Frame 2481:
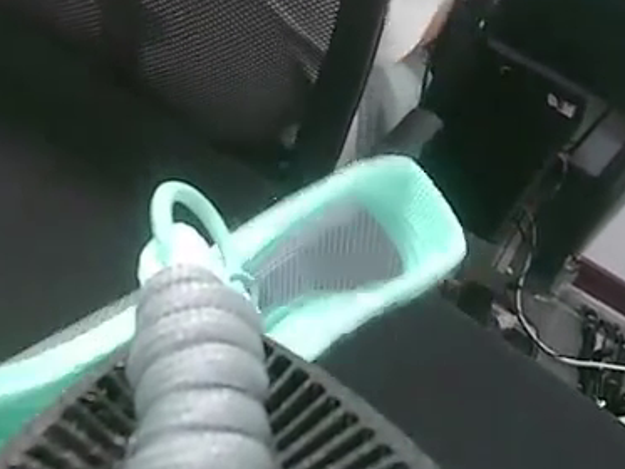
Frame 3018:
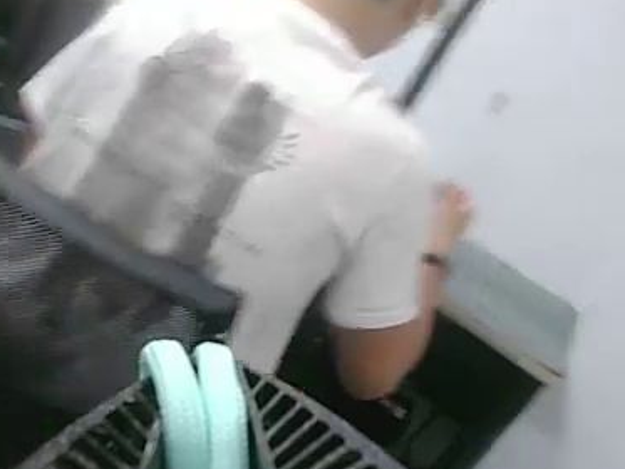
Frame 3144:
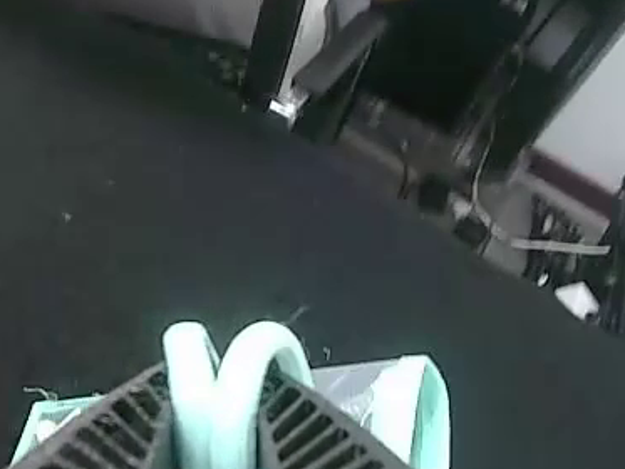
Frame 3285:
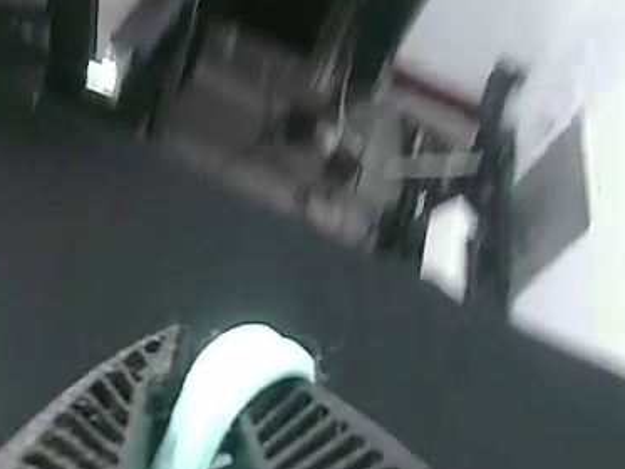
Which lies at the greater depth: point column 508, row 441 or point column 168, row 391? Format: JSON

{"result": "point column 508, row 441"}

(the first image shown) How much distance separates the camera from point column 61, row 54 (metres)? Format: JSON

{"result_m": 0.509}

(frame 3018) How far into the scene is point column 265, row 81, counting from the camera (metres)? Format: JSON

{"result_m": 0.721}

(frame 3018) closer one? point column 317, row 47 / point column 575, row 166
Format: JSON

{"result": "point column 317, row 47"}

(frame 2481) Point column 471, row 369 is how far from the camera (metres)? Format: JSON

{"result_m": 0.429}

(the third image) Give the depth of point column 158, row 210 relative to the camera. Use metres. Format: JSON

{"result_m": 0.513}

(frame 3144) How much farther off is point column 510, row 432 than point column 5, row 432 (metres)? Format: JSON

{"result_m": 0.103}

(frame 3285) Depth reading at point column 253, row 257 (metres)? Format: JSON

{"result_m": 0.459}

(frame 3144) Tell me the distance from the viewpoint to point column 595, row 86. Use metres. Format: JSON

{"result_m": 1.863}

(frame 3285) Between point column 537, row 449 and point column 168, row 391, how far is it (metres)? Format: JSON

{"result_m": 0.372}

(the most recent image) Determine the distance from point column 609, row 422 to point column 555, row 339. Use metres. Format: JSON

{"result_m": 0.060}

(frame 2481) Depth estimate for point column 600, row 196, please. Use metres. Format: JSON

{"result_m": 1.712}

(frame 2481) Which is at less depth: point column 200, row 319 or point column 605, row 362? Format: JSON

{"result": "point column 200, row 319"}

